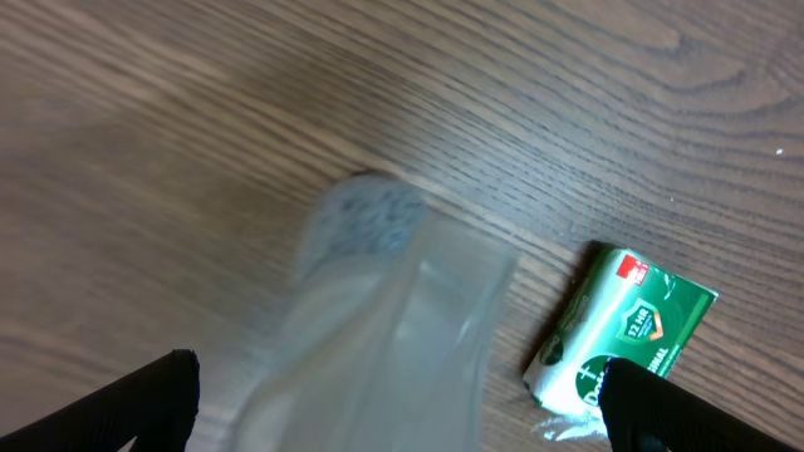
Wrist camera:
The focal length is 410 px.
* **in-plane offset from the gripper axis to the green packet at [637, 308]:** right 4.4 inches, down 1.8 inches
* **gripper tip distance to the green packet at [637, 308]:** 5.8 inches
